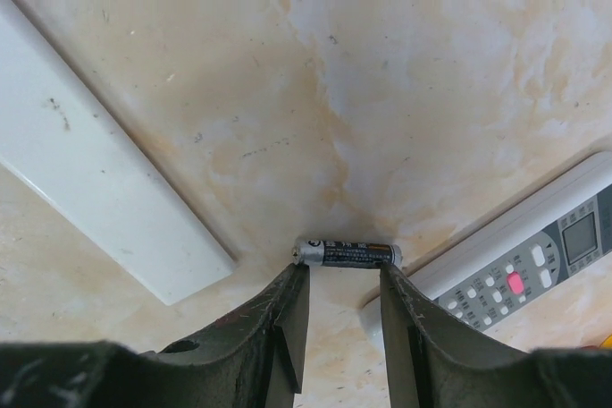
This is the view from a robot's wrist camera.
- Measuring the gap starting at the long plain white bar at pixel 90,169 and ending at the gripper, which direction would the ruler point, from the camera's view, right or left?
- right
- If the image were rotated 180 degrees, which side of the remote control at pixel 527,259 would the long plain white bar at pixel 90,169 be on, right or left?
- right
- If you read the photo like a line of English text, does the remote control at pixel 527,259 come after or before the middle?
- after
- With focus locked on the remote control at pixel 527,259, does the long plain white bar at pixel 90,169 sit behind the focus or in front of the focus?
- in front of the focus
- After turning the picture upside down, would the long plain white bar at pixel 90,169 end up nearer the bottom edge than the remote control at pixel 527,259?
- yes
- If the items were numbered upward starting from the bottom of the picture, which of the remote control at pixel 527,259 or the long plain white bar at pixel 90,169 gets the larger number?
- the long plain white bar
